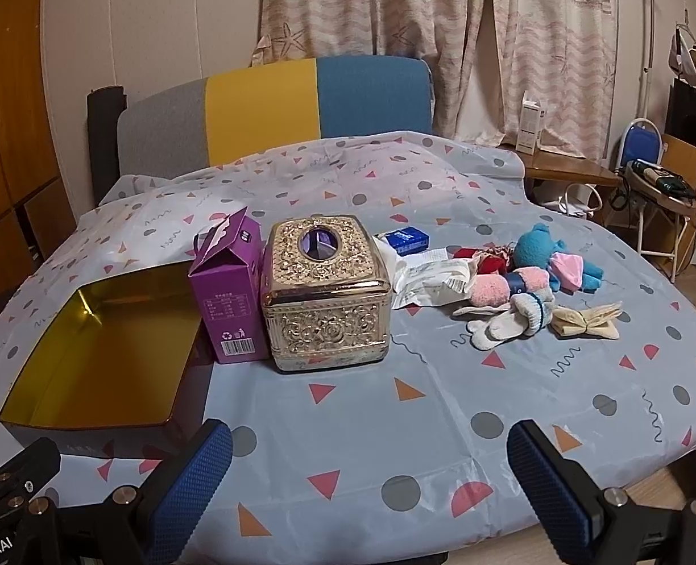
<question>Which sits in front relative to the camera, pixel (608, 477) or pixel (151, 408)?
(A) pixel (608, 477) (B) pixel (151, 408)</question>
<answer>A</answer>
<question>Compared with pixel (429, 110), is pixel (469, 343) farther from the camera?
(A) No (B) Yes</question>
<answer>A</answer>
<question>depth from camera for pixel (85, 422)
(A) 67.8 cm (B) 44.9 cm (C) 29.7 cm</question>
<answer>C</answer>
<question>Compute the depth of pixel (237, 42) in camera coordinates.
(A) 57.9 cm (B) 110.3 cm</question>
<answer>B</answer>
<question>From where this photo was taken, how far away is pixel (379, 104)?
(A) 59.8 cm (B) 107.3 cm</question>
<answer>B</answer>
